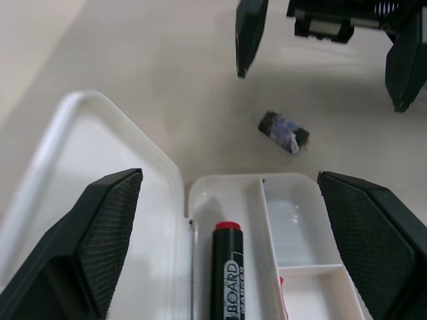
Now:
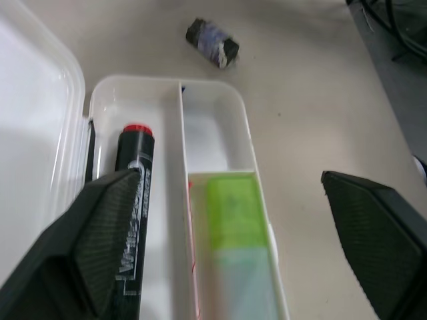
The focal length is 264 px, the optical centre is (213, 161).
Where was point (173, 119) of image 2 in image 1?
[257, 210]
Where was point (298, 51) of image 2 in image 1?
[366, 128]
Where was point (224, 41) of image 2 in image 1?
[295, 131]
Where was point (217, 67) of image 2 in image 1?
[290, 152]
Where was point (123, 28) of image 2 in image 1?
[205, 126]
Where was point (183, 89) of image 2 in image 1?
[263, 181]
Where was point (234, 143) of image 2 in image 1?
[316, 230]
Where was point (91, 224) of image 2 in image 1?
on the gripper
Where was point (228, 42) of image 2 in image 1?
[299, 132]
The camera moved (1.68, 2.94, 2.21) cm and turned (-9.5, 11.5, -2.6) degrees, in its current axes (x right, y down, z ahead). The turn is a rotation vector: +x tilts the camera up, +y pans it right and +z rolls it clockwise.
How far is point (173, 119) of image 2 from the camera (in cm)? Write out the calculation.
Match in image 1: (257, 210)
Lens distortion: small
With the camera's turn undone = (257, 210) rotated by (9.5, -11.5, 2.6) degrees = (202, 166)
Parallax in y = 166 − 119 = 47 px
Pixels from centre = 166 − 161 = 5 px
Depth = (focal length × move down − pixels from centre × move ahead) / parallax = (264 × 2.94 − 5 × 2.21) / 47 = (776.16 − 11.05) / 47 = 765.11 / 47 = 16.3 cm
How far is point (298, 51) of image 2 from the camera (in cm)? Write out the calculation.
Match in image 1: (366, 128)
Lens distortion: small
With the camera's turn undone = (366, 128) rotated by (9.5, -11.5, 2.6) degrees = (307, 93)
Parallax in y = 93 − 51 = 42 px
Pixels from centre = 93 − 161 = -68 px
Depth = (focal length × move down − pixels from centre × move ahead) / parallax = (264 × 2.94 − (-68) × 2.21) / 42 = (776.16 − (-150.28)) / 42 = 926.44 / 42 = 22.1 cm
